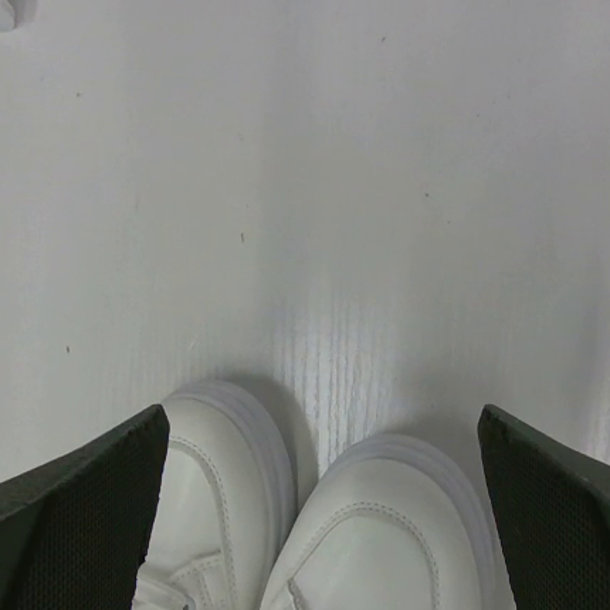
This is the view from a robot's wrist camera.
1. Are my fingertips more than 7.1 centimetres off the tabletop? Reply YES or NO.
YES.
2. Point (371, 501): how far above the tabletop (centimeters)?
4.2 centimetres.
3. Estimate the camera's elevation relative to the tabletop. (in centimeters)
23.3 centimetres.
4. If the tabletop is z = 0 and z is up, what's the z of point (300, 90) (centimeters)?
0.0 centimetres.
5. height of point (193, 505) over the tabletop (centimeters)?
4.8 centimetres.
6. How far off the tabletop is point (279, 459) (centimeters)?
1.6 centimetres.
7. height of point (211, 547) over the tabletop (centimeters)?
4.7 centimetres.
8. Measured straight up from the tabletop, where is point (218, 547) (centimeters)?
4.6 centimetres.
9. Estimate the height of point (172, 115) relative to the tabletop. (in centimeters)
0.0 centimetres.
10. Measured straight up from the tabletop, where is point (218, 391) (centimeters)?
2.5 centimetres.
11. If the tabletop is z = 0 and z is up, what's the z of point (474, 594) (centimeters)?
3.1 centimetres.
